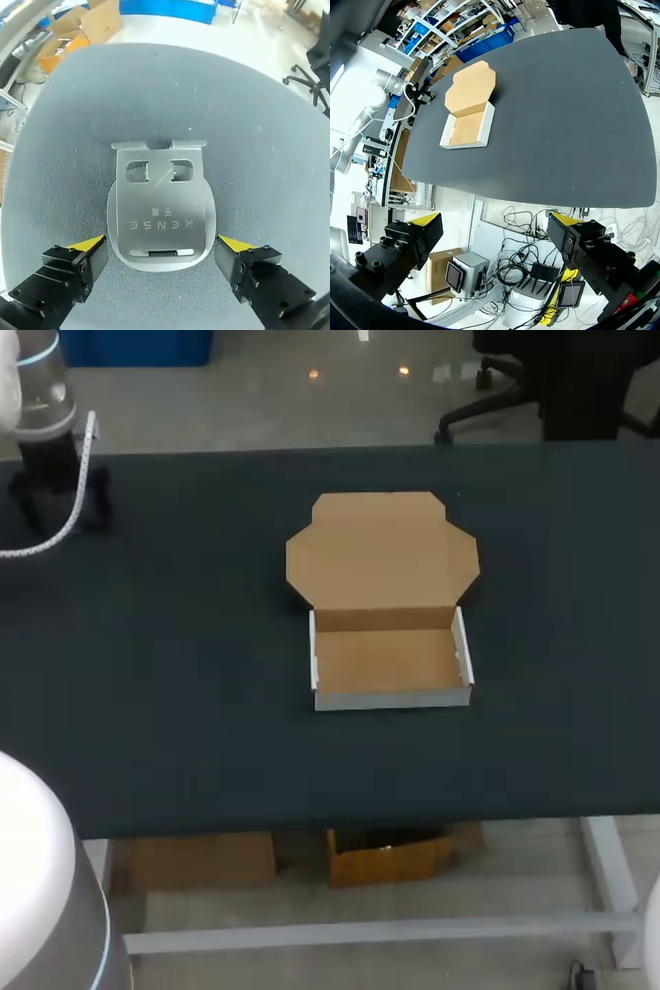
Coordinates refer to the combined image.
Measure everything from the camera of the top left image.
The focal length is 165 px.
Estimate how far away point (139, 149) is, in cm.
11.2
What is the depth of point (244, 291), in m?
0.06
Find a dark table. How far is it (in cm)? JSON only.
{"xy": [279, 168], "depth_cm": 12.9}
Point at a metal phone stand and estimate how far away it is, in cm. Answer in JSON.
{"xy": [159, 200], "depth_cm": 10.7}
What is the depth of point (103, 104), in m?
0.14
